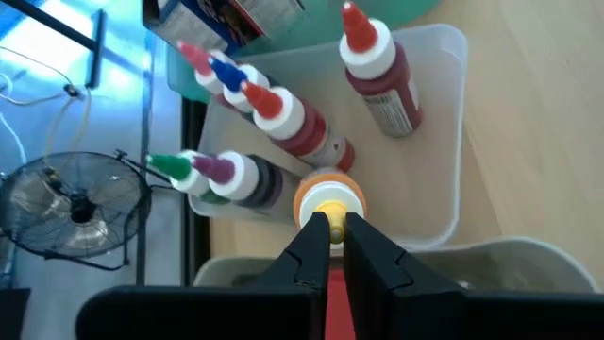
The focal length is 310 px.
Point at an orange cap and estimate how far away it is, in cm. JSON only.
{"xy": [360, 29], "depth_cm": 14.5}
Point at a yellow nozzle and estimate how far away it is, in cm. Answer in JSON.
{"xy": [332, 208], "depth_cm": 10.9}
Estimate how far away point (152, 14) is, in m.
0.211
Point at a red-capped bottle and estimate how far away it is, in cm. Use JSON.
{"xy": [300, 132], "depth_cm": 17.2}
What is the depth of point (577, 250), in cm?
17.1
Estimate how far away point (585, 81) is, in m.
0.189
